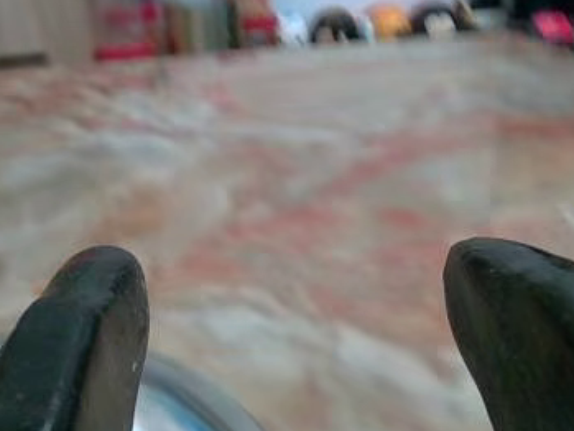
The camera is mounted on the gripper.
Operator: Range to pixel x=407, y=349? I need it in cm.
Robot: 26.8 centimeters
Operator: pixel x=250, y=349 further from lens than pixel x=303, y=68
Reply YES or NO.
Robot: NO
Operator: Can you tell how far pixel x=390, y=315 is from the camera? I need it in cm.
Robot: 29.1 centimeters
Operator: Need depth of pixel x=4, y=222 from the camera. I need it in cm.
Robot: 40.7 centimeters
Operator: Has pixel x=453, y=125 got more than 93 centimeters of space between it and the camera? Reply YES or NO.
Robot: NO
Operator: Tell me the distance between the camera and pixel x=369, y=380. I need it in cm.
Robot: 25.0 centimeters
Operator: If I drew a straight line from pixel x=4, y=222 to pixel x=250, y=349, how long would it be? I need it in cm.
Robot: 21.9 centimeters
